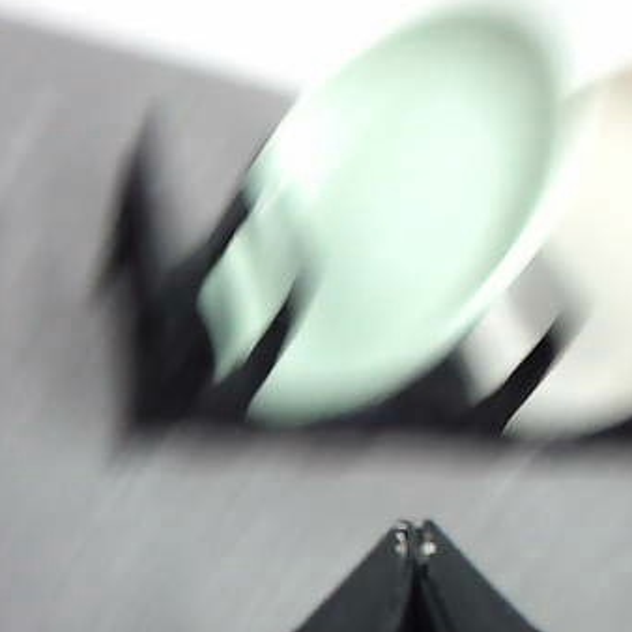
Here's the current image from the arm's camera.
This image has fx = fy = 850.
In this shot, the vertical image direction of the green plate seen at (401, 210) with respect to the rack seen at (178, 343) is up.
Horizontal direction the rack seen at (178, 343) must be moved in the image to align with the gripper: right.
from the camera's view, the rack seen at (178, 343) is, relative to the green plate seen at (401, 210), on the left.
